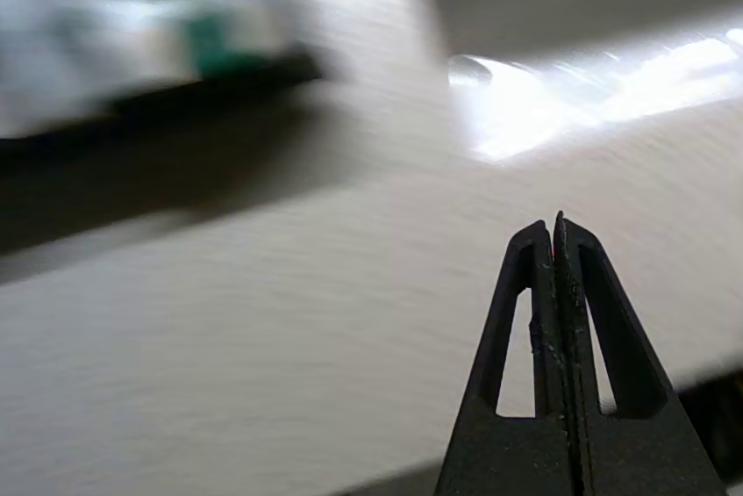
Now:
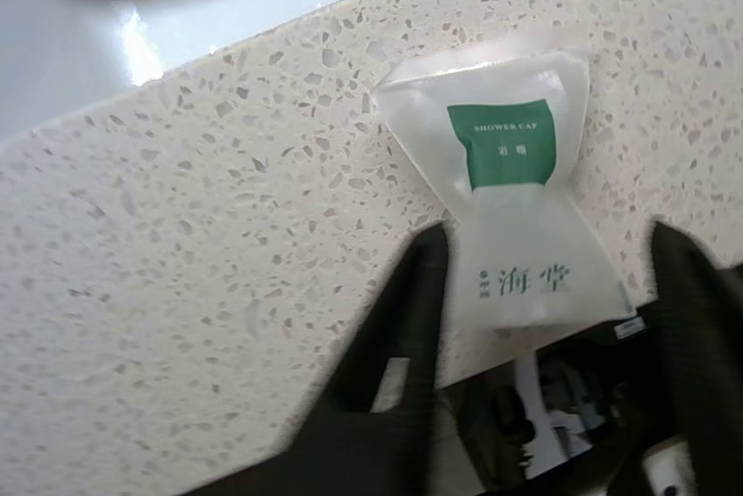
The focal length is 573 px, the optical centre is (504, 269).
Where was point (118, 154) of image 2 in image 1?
[587, 176]
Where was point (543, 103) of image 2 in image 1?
out of view
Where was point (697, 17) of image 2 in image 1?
out of view
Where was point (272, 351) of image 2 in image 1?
[659, 315]
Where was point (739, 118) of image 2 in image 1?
out of view
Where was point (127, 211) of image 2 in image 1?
[585, 213]
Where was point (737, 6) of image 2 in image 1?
out of view
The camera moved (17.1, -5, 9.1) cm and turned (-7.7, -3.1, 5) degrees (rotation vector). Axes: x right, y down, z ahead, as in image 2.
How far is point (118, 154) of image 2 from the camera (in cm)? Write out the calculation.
Match in image 1: (587, 176)
Lens distortion: small
Without the rotation = (587, 176) rotated by (7.7, 3.1, -5) degrees = (610, 85)
Parallax in x = 610 - 118 = 492 px
Pixels from centre = 610 - 504 = 106 px
Depth = (focal length × move right - pixels from centre × move ahead) / parallax = (573 × 17.1 - 106 × 9.1) / 492 = (9798.3 - 964.6) / 492 = 8833.7 / 492 = 18.0 cm
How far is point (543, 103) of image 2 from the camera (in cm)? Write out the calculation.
Match in image 1: out of view, so can't triangulate
Depth ≈ 16.3 cm
